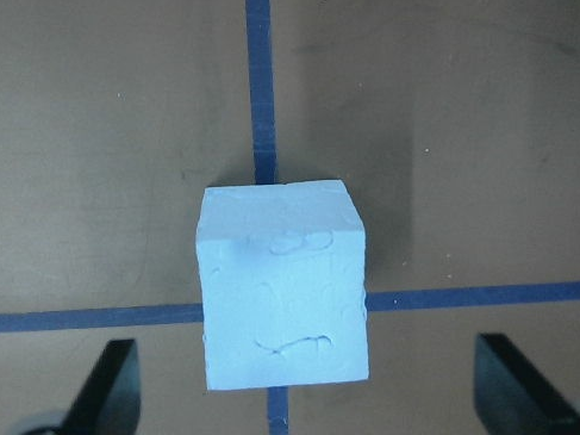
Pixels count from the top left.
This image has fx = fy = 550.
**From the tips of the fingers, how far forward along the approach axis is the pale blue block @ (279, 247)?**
3.2 centimetres

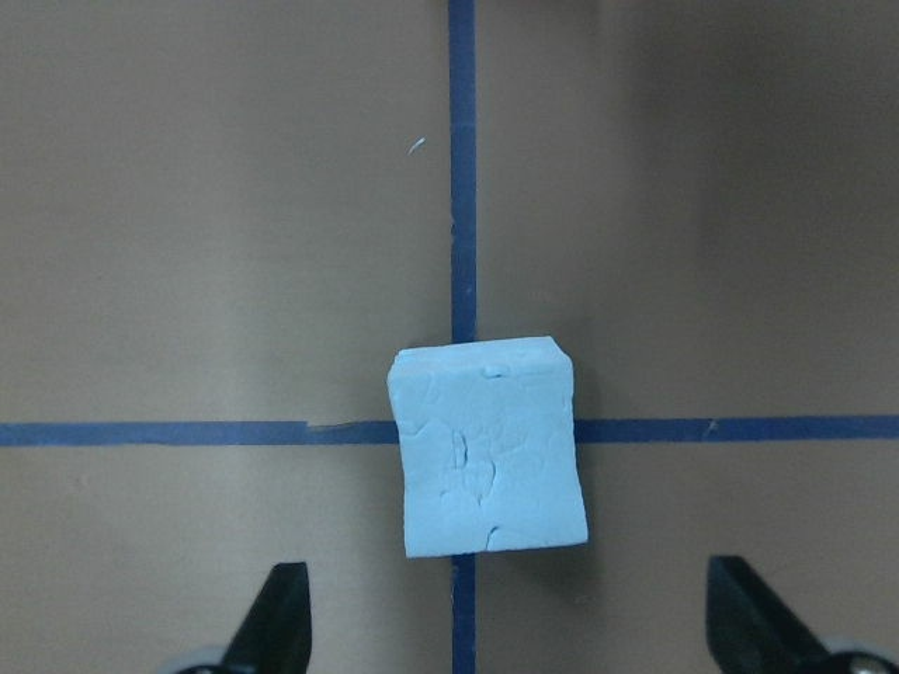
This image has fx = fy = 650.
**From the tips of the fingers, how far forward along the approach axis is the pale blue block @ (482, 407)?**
4.8 centimetres

